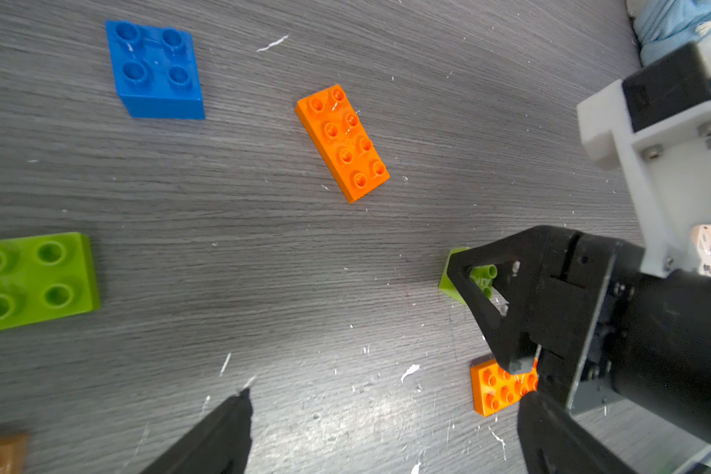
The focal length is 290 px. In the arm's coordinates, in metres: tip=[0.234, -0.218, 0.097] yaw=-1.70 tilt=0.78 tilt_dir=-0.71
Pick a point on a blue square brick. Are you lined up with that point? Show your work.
Blue square brick: at (156, 67)
Going straight down, the gripper lands at: (311, 365)
Error right in the image ≈ -0.082 m
Error up in the image ≈ 0.132 m
Image right, in the arm's axes = (cos(yaw), sin(yaw)) = (cos(-1.70), sin(-1.70)) = (-0.129, -0.992)
Image up, in the arm's axes = (-sin(yaw), cos(yaw)) = (0.992, -0.129)
Move = error right * image right + error up * image up = -0.082 * (-0.129, -0.992) + 0.132 * (0.992, -0.129) = (0.142, 0.064) m
Goal = tip + move = (0.234, -0.218) + (0.142, 0.064) = (0.376, -0.154) m
Distance to move = sqrt(0.142^2 + 0.064^2) = 0.156 m
Lined up (within 0.02 m)? 0.156 >= 0.02, so no
